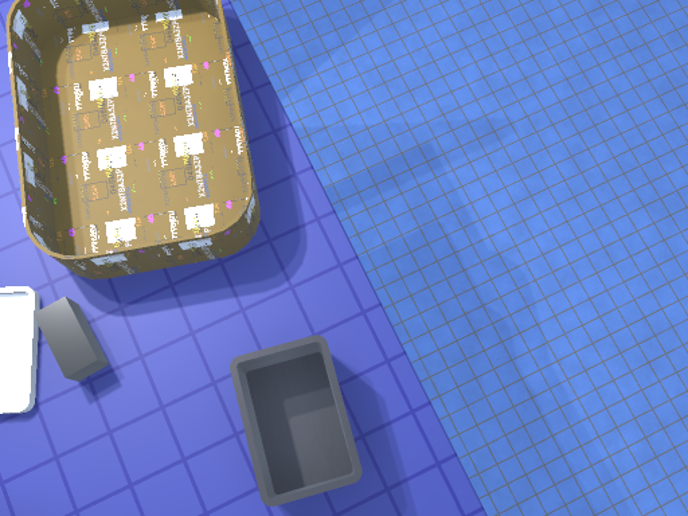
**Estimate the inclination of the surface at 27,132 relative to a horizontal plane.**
90°

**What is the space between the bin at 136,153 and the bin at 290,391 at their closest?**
4.2 in

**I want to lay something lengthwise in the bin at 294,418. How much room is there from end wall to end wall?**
4.4 in

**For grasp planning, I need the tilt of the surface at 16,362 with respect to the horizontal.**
0°

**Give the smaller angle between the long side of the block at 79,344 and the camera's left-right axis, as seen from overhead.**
59°

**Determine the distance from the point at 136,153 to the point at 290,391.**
10.9 in

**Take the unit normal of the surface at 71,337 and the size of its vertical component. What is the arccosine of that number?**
0°

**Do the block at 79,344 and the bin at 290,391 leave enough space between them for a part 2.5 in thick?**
yes

